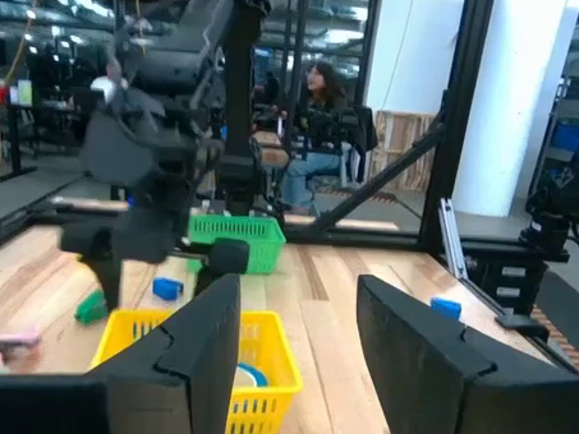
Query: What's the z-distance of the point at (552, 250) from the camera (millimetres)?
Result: 831 millimetres
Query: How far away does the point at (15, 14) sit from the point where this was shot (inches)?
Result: 159.8 inches
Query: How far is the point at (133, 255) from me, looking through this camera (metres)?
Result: 0.346 metres
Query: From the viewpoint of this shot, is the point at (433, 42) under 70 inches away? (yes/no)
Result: No
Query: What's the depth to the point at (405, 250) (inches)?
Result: 31.4 inches
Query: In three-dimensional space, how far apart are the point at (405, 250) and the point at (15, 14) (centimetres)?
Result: 494.6 centimetres
